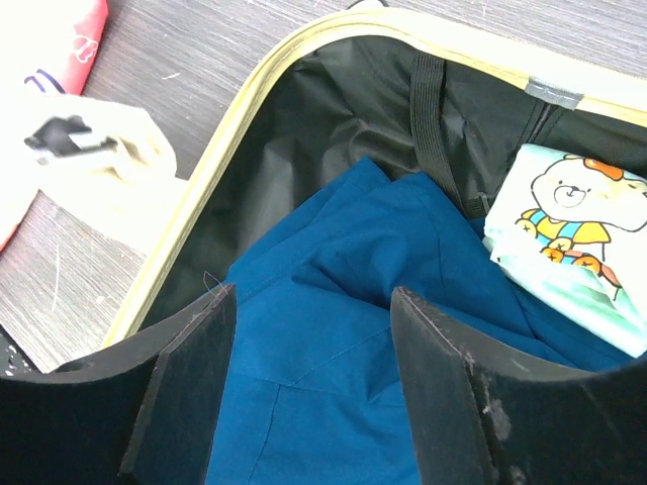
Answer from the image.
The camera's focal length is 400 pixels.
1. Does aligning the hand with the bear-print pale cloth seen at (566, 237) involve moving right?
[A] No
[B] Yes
B
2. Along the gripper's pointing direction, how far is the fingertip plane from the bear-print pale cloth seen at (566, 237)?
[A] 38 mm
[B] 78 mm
B
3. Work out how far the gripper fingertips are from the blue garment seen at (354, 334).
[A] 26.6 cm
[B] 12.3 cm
B
